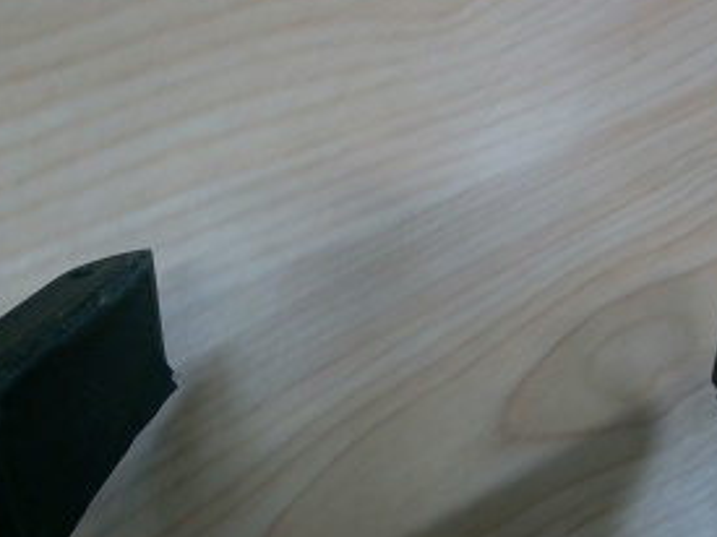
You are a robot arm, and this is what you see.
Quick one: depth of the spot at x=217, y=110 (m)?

0.132 m

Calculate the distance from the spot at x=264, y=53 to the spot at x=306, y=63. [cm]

1.1 cm

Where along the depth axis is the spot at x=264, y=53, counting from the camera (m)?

0.140 m

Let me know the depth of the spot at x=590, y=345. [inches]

4.3 in

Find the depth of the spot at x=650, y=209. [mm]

122 mm

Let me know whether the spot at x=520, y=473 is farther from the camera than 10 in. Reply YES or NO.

NO

